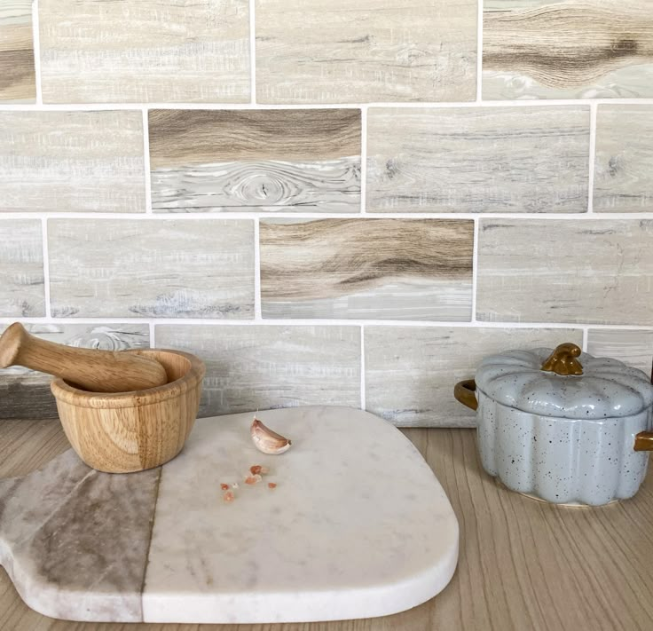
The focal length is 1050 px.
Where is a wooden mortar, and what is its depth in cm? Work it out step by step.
Position in the image: (134, 416)
Opposite edges: (70, 443), (200, 390)
Size in pixels = √((200 - 70)² + (443 - 390)²) = 140 px
Physical size ≈ 9.0 cm
Depth = focal length × physical size / size in pixels = 1050 × 9.0 / 140 = 67.5 cm
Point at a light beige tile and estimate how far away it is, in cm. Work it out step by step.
Position in the image: (477, 159)
Opposite edges: (367, 161), (587, 157)
Size in pixels = √((587 - 367)² + (161 - 157)²) = 220 px
Physical size ≈ 16.1 cm
Depth = focal length × physical size / size in pixels = 1050 × 16.1 / 220 = 76.8 cm
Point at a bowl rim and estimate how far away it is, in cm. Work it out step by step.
Position in the image: (133, 395)
Opposite edges: (57, 402), (204, 372)
Size in pixels = √((204 - 57)² + (402 - 372)²) = 150 px
Physical size ≈ 9.6 cm
Depth = focal length × physical size / size in pixels = 1050 × 9.6 / 150 = 67.2 cm
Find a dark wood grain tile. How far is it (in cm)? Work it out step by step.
Position in the image: (366, 269)
Opposite edges: (262, 267), (471, 269)
Size in pixels = √((471 - 262)² + (269 - 267)²) = 209 px
Physical size ≈ 15.7 cm
Depth = focal length × physical size / size in pixels = 1050 × 15.7 / 209 = 78.9 cm
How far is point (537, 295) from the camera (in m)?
0.782
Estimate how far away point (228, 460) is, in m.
0.715
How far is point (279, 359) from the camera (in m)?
0.803
